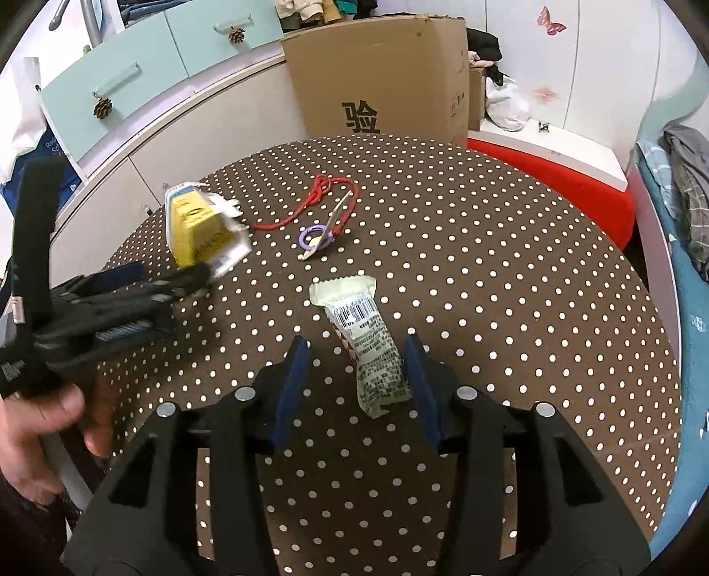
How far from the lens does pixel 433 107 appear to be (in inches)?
21.26

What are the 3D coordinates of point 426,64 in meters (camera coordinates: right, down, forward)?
(0.152, -0.452, 0.450)

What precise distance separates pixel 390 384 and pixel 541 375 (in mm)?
75

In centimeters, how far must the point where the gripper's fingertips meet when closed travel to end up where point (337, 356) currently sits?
1.2

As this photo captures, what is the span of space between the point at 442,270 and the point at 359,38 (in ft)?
2.032

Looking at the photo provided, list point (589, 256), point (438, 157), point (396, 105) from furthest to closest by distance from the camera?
point (396, 105) → point (438, 157) → point (589, 256)

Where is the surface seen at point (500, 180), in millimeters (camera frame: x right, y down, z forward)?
(116, -74, 189)

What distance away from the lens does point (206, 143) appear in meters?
0.549

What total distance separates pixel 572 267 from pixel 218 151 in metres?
0.735

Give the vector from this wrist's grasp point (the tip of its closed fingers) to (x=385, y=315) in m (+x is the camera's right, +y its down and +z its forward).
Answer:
(0.014, -0.015, 0.011)

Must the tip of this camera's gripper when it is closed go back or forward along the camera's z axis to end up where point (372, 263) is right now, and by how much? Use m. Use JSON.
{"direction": "forward", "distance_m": 0.033}

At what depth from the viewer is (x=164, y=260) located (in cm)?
20.7

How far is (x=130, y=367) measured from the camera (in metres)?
0.144

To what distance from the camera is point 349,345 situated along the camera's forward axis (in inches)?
4.72

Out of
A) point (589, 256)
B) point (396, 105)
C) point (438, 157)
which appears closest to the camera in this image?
point (589, 256)

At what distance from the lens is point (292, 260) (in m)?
0.175

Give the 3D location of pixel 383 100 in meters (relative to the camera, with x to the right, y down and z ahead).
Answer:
(0.068, -0.429, 0.579)

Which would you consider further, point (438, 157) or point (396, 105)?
point (396, 105)

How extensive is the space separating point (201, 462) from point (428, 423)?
0.402 feet

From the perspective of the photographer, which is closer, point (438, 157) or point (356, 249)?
point (356, 249)

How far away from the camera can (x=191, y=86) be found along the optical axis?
0.510 metres

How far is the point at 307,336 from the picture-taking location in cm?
14.1

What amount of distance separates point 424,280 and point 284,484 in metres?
0.129

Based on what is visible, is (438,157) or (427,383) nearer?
(427,383)

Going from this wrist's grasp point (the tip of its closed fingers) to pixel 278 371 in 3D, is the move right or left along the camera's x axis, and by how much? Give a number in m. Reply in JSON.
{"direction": "left", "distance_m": 0.028}

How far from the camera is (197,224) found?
0.493 ft

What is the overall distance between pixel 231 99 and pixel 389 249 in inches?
26.30
